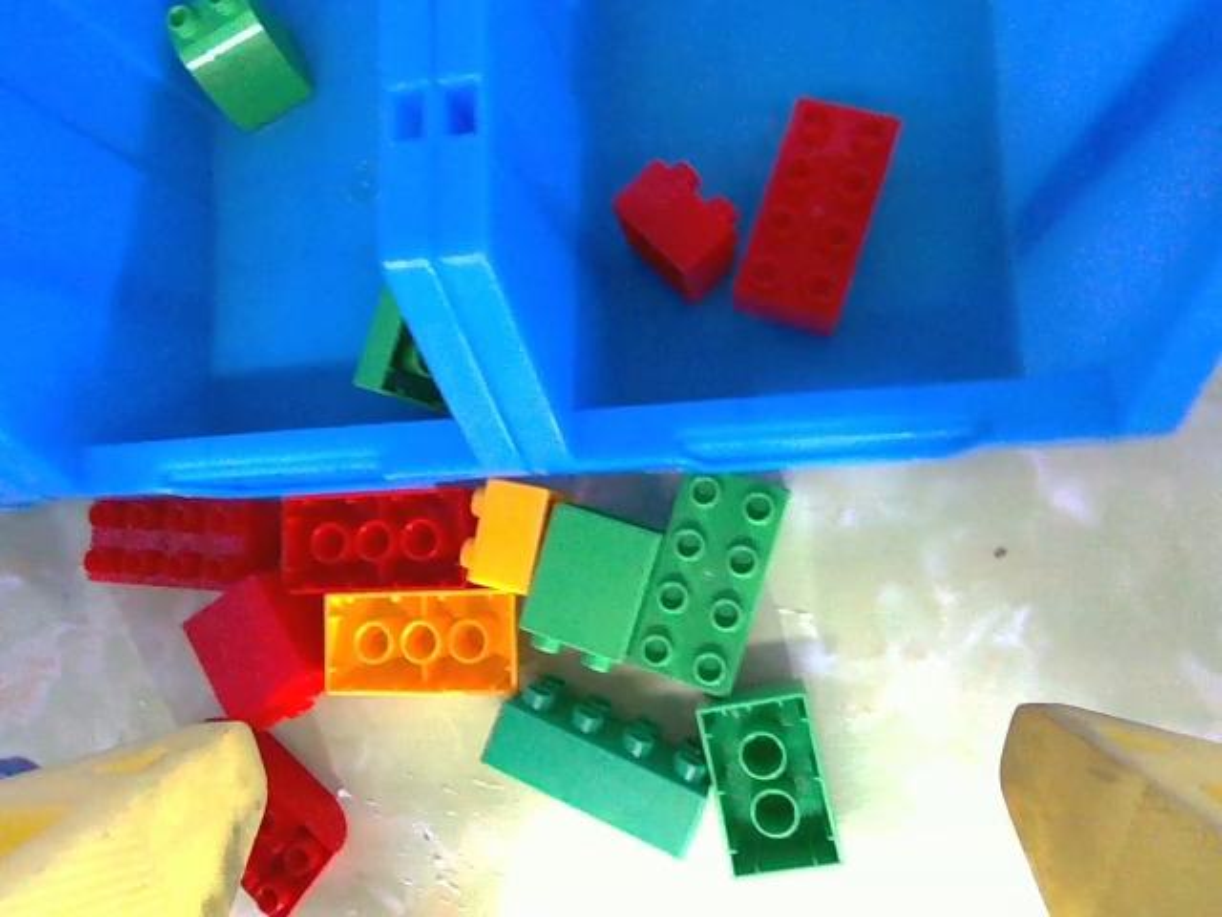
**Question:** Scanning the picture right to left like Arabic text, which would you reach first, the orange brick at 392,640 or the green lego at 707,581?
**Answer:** the green lego

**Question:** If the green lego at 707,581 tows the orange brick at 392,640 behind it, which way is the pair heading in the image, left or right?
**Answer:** right

